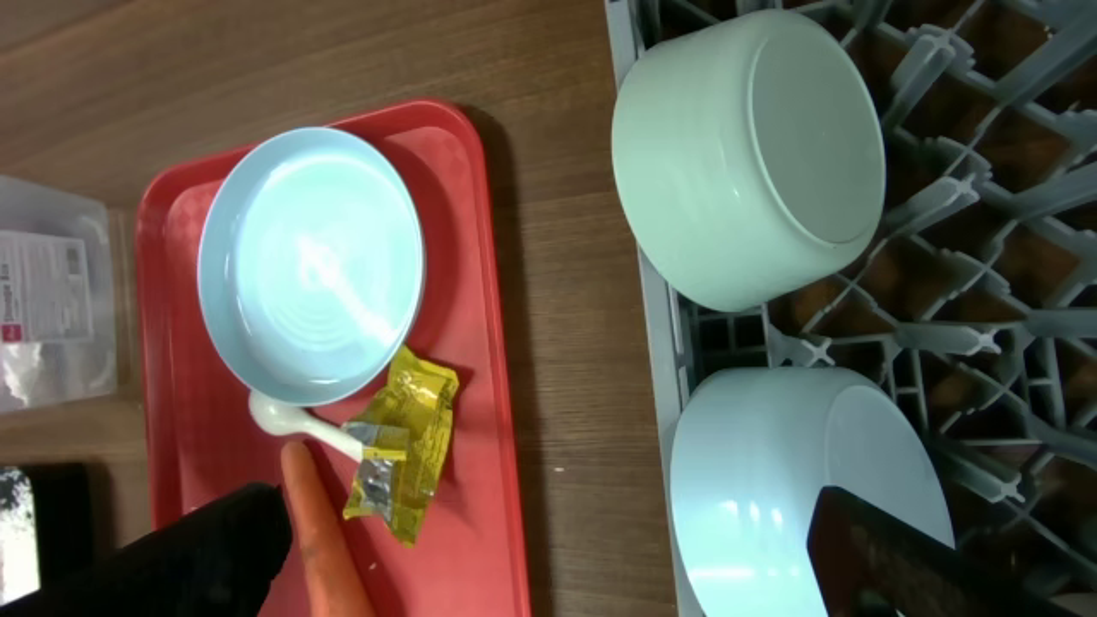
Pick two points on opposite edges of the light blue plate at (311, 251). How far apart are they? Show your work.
Real size ≈ 18.4 cm
Edge pixels: (268, 394), (354, 137)
Apparent size = sqrt((354 - 268)^2 + (394 - 137)^2) = 271 px
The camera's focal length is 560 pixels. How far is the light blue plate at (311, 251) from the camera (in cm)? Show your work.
Distance from the camera = focal length * real size / apparent size = 560 * 18.4 / 271 = 38.0 cm
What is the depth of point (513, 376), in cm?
34.0
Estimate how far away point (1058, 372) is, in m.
0.24
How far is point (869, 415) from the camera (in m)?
0.20
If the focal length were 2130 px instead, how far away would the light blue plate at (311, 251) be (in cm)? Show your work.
Distance from the camera = focal length * real size / apparent size = 2130 * 18.4 / 271 = 144.6 cm
